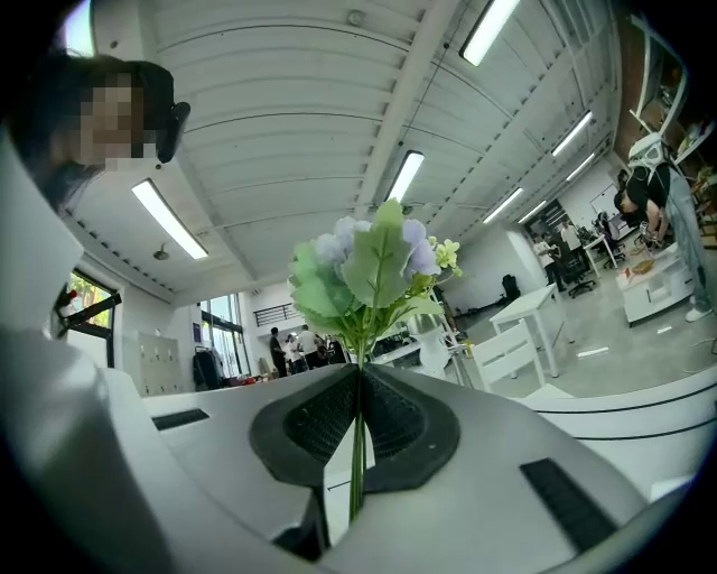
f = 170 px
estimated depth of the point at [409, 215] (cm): 312
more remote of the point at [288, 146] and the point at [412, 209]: point at [412, 209]
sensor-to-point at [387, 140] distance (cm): 142
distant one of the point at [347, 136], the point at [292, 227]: point at [292, 227]
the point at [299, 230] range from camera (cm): 249
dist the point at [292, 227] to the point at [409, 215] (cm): 214
